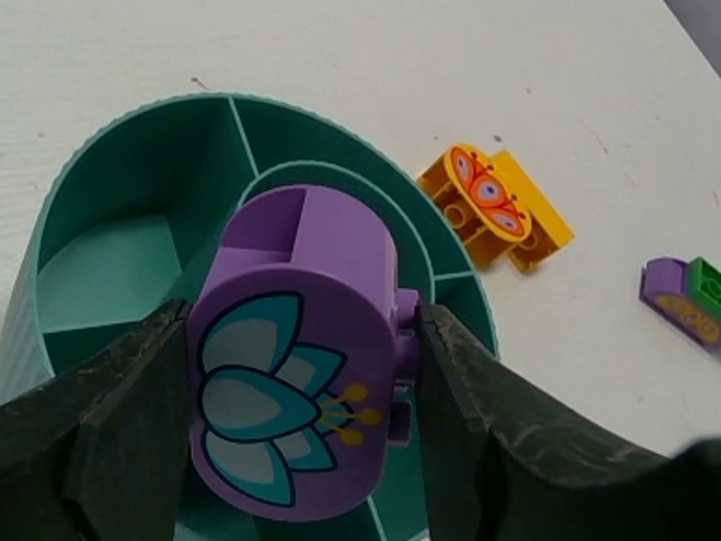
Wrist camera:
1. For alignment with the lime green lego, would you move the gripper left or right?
Should be right.
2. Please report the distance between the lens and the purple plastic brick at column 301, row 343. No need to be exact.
About 13 centimetres.
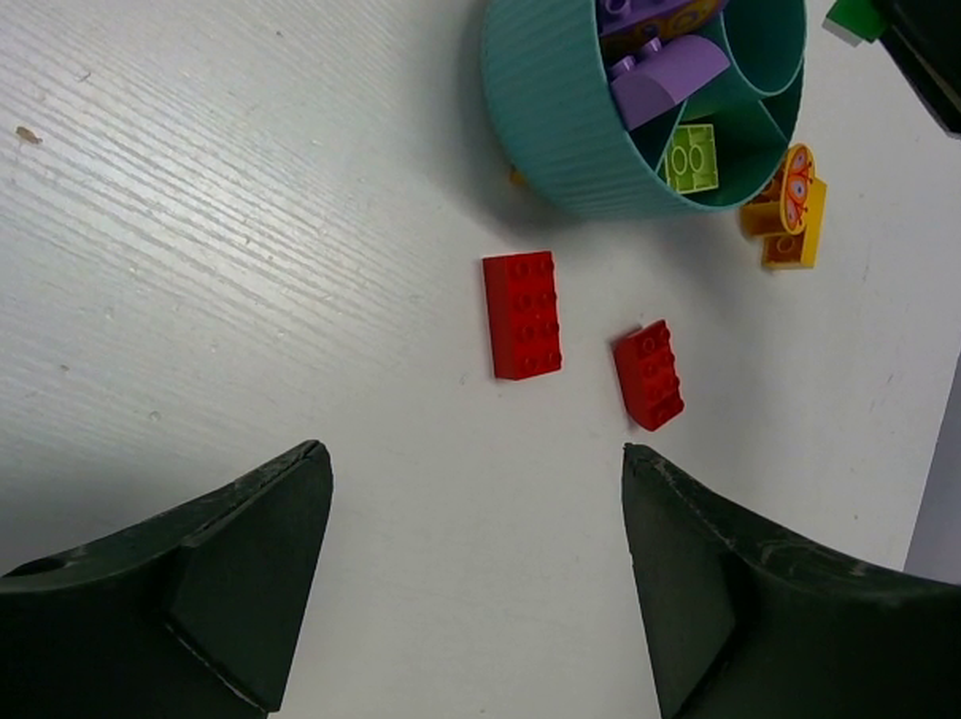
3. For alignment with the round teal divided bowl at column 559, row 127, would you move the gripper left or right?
Should be right.
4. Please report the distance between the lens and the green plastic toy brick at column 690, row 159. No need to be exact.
About 30 centimetres.
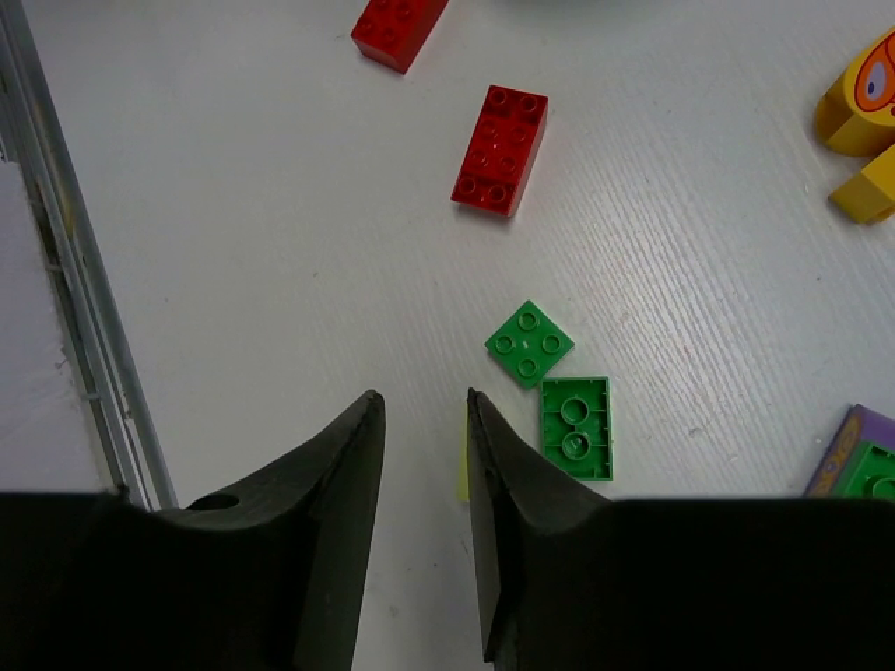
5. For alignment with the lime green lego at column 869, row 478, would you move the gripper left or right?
Should be right.
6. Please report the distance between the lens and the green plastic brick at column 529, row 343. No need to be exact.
About 27 centimetres.
